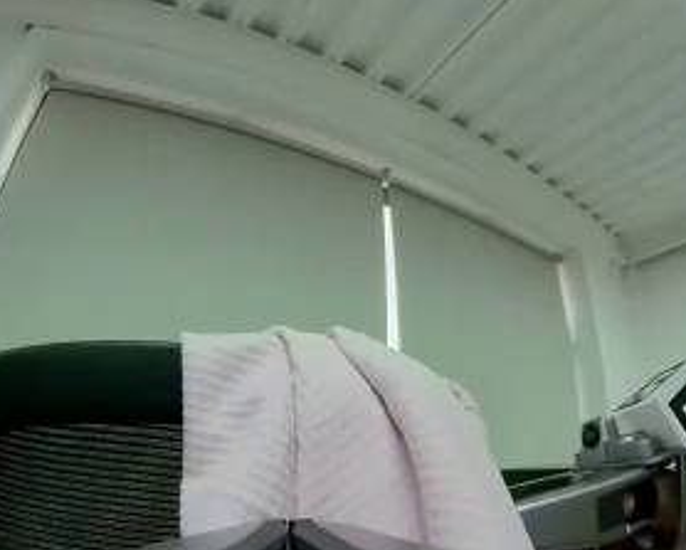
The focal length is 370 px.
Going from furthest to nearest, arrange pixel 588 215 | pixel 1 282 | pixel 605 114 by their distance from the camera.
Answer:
1. pixel 588 215
2. pixel 605 114
3. pixel 1 282

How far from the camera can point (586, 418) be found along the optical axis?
2.39 metres

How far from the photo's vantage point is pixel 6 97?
1025mm

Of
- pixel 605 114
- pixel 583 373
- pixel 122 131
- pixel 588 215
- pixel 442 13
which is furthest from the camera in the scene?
pixel 588 215

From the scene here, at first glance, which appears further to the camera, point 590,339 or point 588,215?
point 588,215

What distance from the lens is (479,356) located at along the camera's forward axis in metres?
2.04

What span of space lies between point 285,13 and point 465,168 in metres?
1.29

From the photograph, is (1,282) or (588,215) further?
(588,215)

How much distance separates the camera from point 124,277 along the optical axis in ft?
4.03

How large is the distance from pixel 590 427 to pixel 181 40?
6.288 ft

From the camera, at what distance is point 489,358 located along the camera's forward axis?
6.801ft

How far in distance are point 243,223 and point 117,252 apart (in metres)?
0.54

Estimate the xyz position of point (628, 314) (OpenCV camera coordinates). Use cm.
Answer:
(258.7, 27.0, 301.4)

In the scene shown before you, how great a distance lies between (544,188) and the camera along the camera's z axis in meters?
2.65

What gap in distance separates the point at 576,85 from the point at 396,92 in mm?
1018

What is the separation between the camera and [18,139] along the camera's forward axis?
1.17 metres

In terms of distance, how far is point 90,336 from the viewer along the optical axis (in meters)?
1.08

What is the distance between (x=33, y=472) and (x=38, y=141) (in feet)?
5.60

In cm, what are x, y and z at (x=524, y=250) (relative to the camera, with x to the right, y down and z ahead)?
(134.2, -20.6, 270.2)

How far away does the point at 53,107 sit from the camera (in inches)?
51.71

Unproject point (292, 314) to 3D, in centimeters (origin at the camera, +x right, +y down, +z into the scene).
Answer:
(-21.0, 16.3, 153.5)

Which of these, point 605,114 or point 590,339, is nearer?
point 605,114

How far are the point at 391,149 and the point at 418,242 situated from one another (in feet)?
1.74
